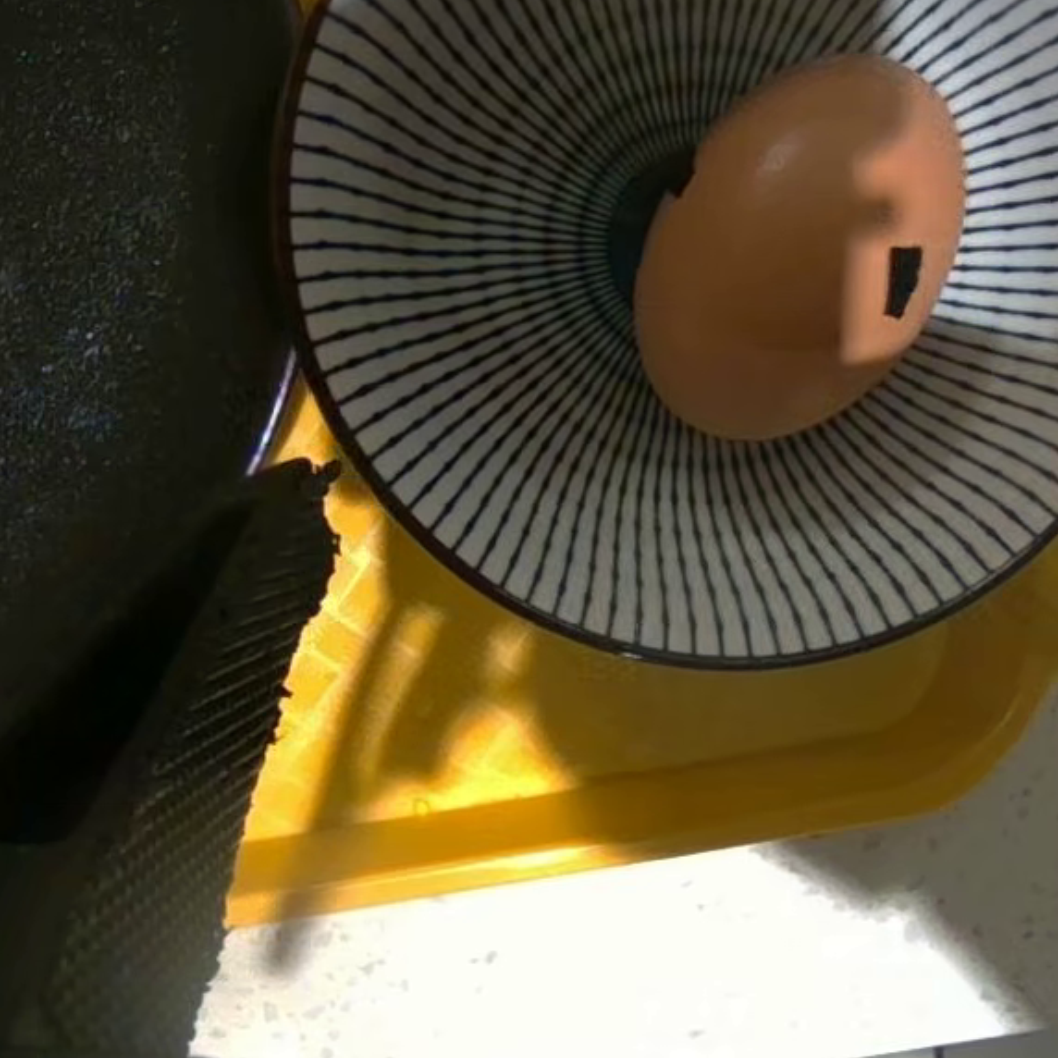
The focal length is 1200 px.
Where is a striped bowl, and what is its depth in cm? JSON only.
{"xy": [489, 374], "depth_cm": 17.9}
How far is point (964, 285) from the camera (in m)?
0.183
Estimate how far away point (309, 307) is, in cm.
14.8
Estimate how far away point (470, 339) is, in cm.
17.8
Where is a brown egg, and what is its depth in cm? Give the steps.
Location: (798, 248)
Edges: (686, 422), (921, 78)
Span in pixels = √((921 − 686)² + (422 − 78)²) = 417 px
Real span ≈ 5.8 cm
Depth = focal length × real span / span in pixels = 1200 × 5.8 / 417 = 16.7 cm
